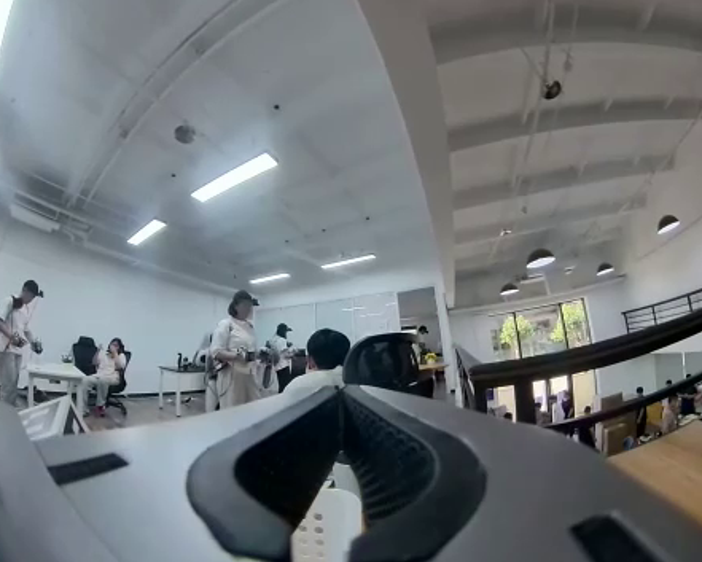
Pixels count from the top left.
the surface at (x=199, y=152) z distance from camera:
2.64 m
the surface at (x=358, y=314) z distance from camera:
5.57 m
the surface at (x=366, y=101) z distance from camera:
2.29 m
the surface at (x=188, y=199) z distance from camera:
3.56 m
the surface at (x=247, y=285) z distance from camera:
6.32 m
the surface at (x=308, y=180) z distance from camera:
3.56 m
